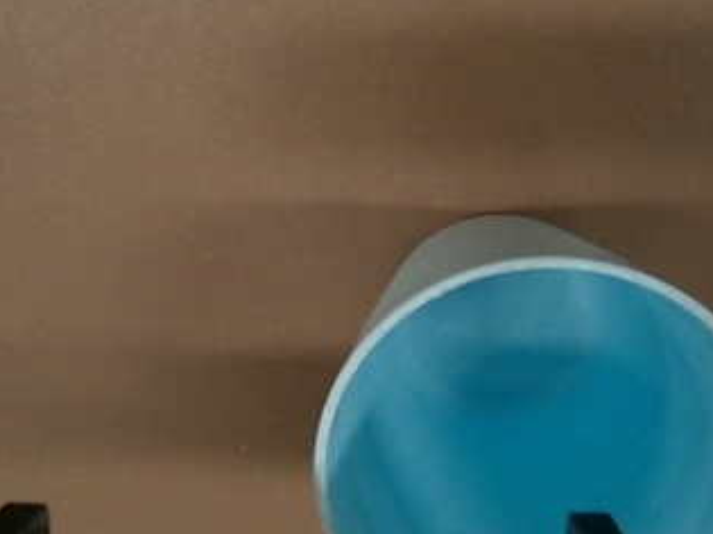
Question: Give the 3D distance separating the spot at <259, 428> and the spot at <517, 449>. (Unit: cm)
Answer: ~6.8 cm.

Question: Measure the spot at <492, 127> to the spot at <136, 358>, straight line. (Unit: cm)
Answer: ~10.9 cm.

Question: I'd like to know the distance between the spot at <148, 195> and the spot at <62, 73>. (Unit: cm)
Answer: ~3.6 cm.

